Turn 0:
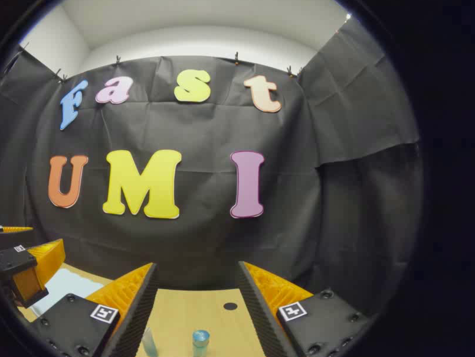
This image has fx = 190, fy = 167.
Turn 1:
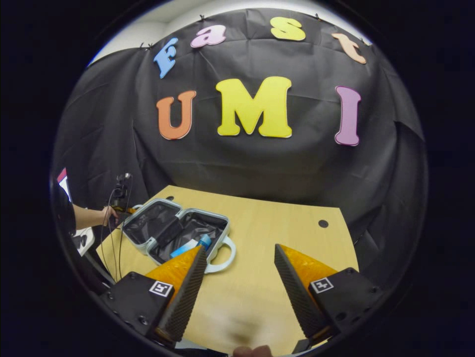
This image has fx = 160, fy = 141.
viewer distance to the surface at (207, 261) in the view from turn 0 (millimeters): 720
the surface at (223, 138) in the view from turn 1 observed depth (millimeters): 749
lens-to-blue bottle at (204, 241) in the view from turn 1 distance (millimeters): 489
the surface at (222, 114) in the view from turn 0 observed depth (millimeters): 874
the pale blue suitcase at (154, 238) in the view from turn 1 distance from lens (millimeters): 458
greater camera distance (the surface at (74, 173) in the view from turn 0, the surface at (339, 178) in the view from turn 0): surface at (339, 178) in the view from turn 0
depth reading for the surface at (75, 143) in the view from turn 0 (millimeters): 676
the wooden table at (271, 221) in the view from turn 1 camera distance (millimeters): 647
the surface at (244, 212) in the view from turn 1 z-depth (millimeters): 721
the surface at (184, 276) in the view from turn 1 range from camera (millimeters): 89
